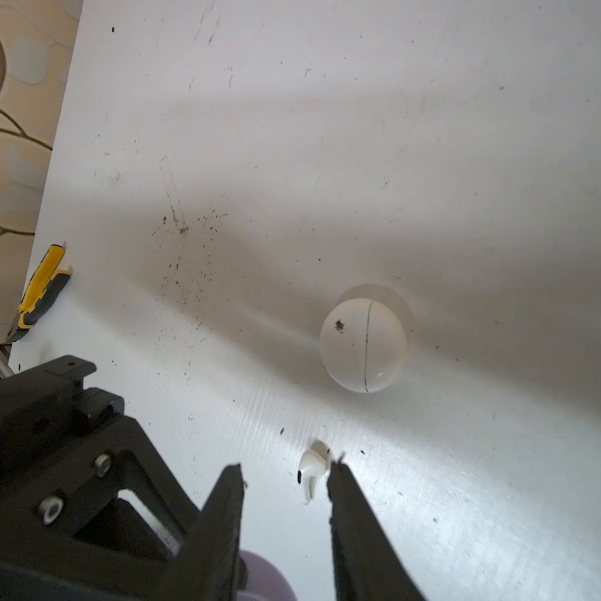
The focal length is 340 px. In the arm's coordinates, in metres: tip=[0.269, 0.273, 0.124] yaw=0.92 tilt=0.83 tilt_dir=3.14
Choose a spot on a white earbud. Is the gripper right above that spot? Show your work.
White earbud: at (311, 464)
Where the gripper would land: (395, 417)
Gap right in the image: about -0.050 m
Gap up in the image: about -0.029 m
Image right, in the arm's axes = (cos(yaw), sin(yaw)) = (cos(0.92), sin(0.92)) = (0.606, 0.796)
Image up, in the arm's axes = (-sin(yaw), cos(yaw)) = (-0.796, 0.606)
Move = gap right * image right + gap up * image up = -0.050 * (0.606, 0.796) + (-0.029) * (-0.796, 0.606) = (-0.007, -0.057) m
Target = tip + move = (0.269, 0.273) + (-0.007, -0.057) = (0.262, 0.216) m
Distance to move = sqrt((-0.007)^2 + (-0.057)^2) = 0.057 m
Lined up (within 0.02 m)? 0.057 >= 0.02, so no
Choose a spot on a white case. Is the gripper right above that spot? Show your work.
White case: at (363, 344)
Where the gripper would land: (395, 417)
Gap right in the image: about -0.009 m
Gap up in the image: about 0.038 m
Image right, in the arm's axes = (cos(yaw), sin(yaw)) = (cos(0.92), sin(0.92)) = (0.606, 0.796)
Image up, in the arm's axes = (-sin(yaw), cos(yaw)) = (-0.796, 0.606)
Move = gap right * image right + gap up * image up = -0.009 * (0.606, 0.796) + 0.038 * (-0.796, 0.606) = (-0.036, 0.016) m
Target = tip + move = (0.269, 0.273) + (-0.036, 0.016) = (0.233, 0.289) m
Distance to move = sqrt((-0.036)^2 + 0.016^2) = 0.039 m
Lined up (within 0.02 m)? 0.039 >= 0.02, so no
